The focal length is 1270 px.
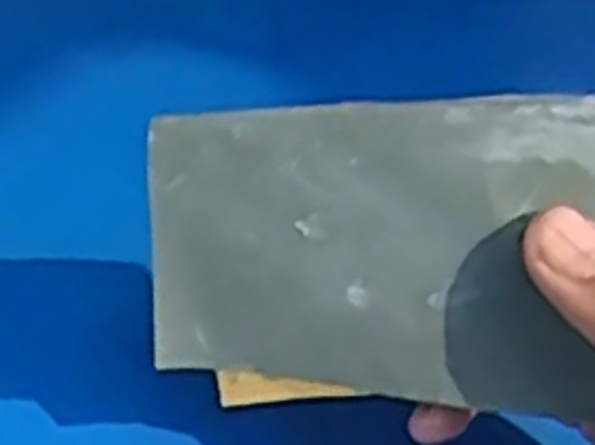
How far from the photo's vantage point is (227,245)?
0.305 m

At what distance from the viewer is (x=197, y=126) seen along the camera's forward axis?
0.979 ft

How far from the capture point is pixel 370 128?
11.21 inches

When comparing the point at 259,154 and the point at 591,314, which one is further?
the point at 259,154

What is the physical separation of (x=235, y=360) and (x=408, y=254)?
54 millimetres

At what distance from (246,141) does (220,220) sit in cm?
2.1

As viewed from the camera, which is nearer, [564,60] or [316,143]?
[316,143]

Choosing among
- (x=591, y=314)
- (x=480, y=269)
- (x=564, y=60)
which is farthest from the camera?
(x=564, y=60)

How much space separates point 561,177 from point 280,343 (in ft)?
0.261

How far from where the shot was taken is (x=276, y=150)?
0.294m

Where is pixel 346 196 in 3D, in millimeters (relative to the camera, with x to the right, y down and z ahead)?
(11, -6, 292)

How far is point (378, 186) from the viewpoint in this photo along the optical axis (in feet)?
0.947

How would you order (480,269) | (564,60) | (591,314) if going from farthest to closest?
(564,60) → (480,269) → (591,314)

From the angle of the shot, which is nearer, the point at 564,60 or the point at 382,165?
the point at 382,165

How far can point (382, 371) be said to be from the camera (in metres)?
0.300

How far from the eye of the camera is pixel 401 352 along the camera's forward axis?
29.6 cm

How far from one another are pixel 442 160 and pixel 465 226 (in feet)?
0.052

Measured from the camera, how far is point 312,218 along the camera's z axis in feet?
0.971

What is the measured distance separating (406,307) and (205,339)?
5.3cm

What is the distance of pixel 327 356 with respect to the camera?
0.999 feet

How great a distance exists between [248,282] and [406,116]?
58mm

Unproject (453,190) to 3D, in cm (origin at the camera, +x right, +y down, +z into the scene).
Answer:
(3.5, -0.7, 28.3)

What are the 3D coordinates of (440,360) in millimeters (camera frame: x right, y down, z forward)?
(33, 32, 294)
